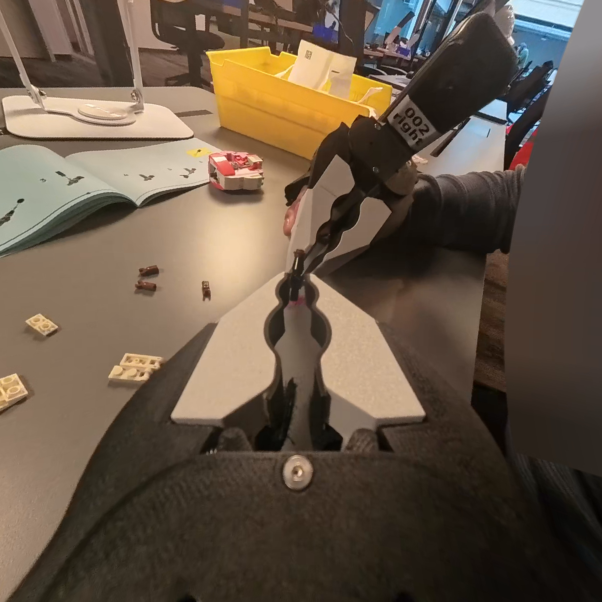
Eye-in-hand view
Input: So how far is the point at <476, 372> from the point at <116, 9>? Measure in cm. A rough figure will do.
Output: 345 centimetres
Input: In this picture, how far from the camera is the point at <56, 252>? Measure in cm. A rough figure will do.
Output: 21 centimetres
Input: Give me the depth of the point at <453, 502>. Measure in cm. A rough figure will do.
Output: 5 centimetres
